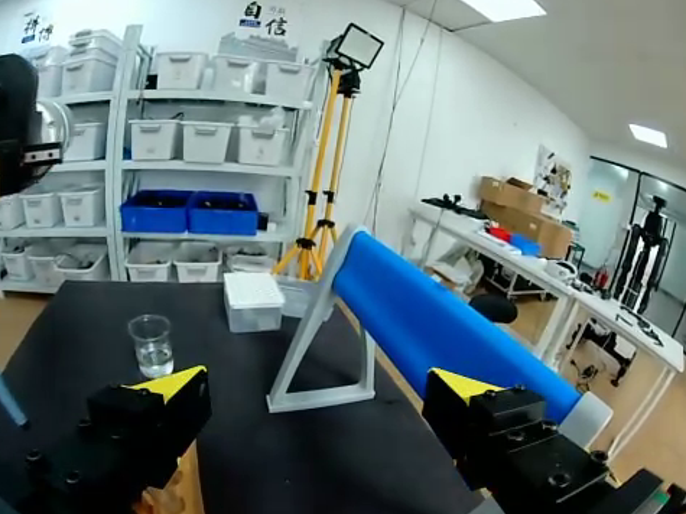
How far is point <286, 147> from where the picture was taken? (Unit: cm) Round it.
roughly 208 centimeters
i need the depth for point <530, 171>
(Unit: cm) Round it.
roughly 338 centimeters
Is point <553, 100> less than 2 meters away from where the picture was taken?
no
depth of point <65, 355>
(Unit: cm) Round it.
roughly 33 centimeters
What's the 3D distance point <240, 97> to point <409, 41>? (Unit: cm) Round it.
roughly 176 centimeters
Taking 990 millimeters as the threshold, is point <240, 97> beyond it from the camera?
yes
